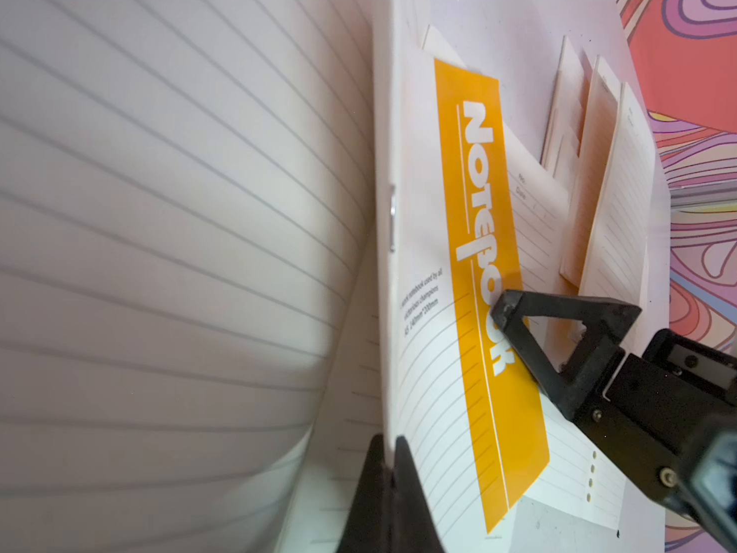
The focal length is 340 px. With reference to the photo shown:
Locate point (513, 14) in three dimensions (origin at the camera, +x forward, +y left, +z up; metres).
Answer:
(0.189, -0.086, 0.145)

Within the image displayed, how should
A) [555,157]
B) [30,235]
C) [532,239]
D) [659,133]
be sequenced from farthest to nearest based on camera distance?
[659,133] > [555,157] > [532,239] > [30,235]

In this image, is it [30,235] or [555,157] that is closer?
[30,235]

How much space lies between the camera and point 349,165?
0.108 meters

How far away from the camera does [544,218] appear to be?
206mm

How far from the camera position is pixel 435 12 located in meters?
0.139

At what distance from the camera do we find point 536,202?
0.199 metres

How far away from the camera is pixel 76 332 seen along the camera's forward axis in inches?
2.67

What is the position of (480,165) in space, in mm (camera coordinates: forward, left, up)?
(157, -54, 50)

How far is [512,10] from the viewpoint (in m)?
0.188

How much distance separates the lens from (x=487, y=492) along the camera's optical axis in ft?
0.538

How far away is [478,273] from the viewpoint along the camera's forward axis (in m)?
0.158

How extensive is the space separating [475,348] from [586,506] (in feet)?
0.678

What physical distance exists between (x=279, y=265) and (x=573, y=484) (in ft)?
0.873

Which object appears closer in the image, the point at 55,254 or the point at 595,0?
the point at 55,254

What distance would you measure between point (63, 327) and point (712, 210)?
988mm

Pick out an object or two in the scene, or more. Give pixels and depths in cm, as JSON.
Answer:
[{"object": "notebook", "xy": [469, 261], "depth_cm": 15.2}]

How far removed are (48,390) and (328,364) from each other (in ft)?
0.204
